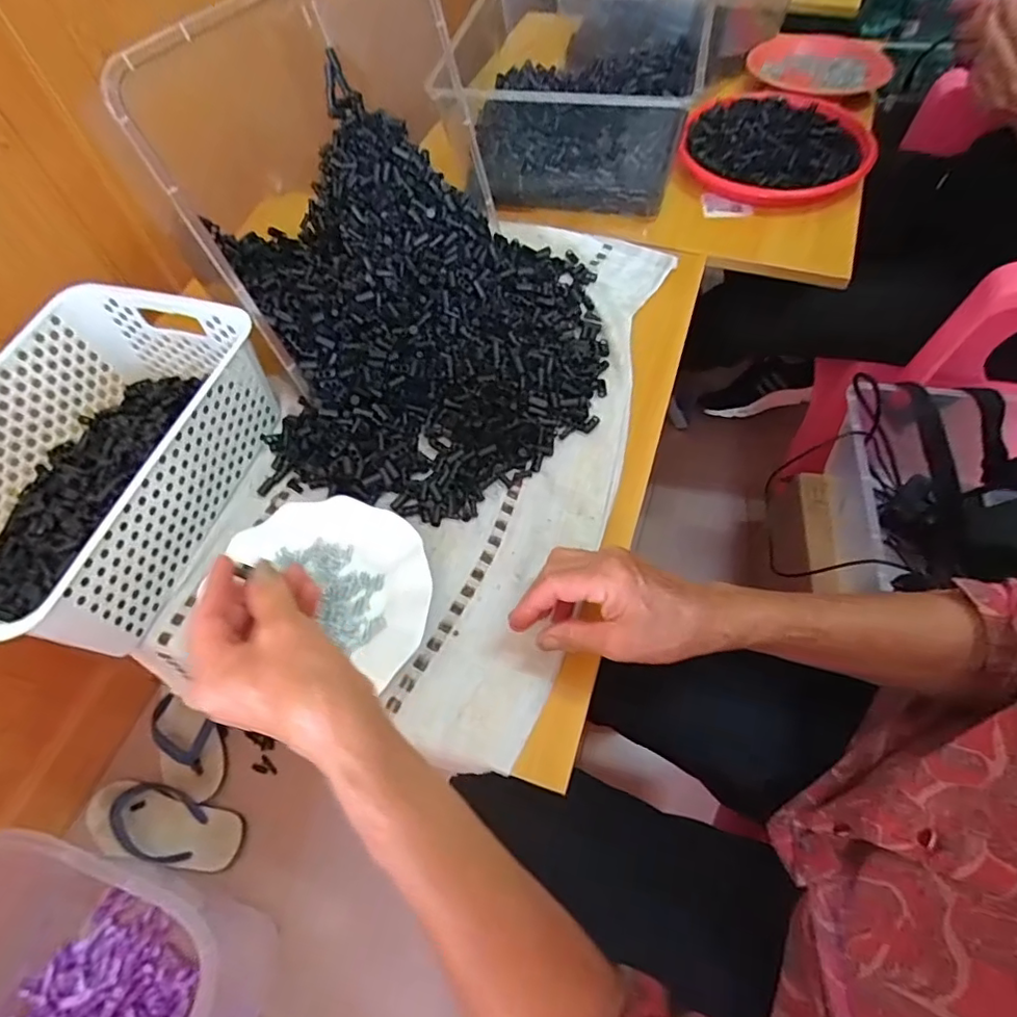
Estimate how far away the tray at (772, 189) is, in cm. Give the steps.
Edges: (680, 149), (877, 149)
Actual span ~ 26.1 cm
Span in pixels = 877 - 680 = 197 px
Focal length ~ 580 px
Distance from the camera = focal length * actual span / span in pixels = 580 * 26.1 / 197 = 76.8 cm
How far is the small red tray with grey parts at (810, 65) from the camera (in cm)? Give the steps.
Edges: (746, 58), (893, 74)
Actual span ~ 22.4 cm
Span in pixels = sqrt((893 - 746)**2 + (74 - 58)**2) = 148 px
Distance from the camera = focal length * actual span / span in pixels = 580 * 22.4 / 148 = 87.8 cm
